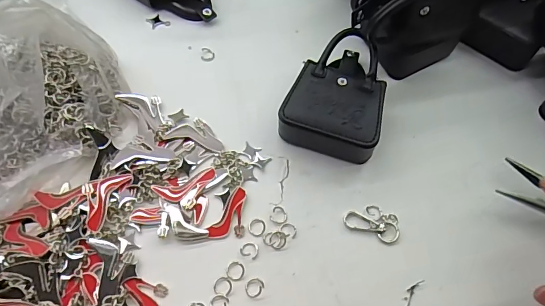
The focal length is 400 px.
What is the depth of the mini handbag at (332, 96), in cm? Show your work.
Opposite edges: (348, 28), (349, 162)
True size ≈ 10.9 cm
Apparent size = √((349 − 348)² + (162 − 28)²) = 134 px
Distance = focal length × true size / apparent size = 400 × 10.9 / 134 = 32.5 cm
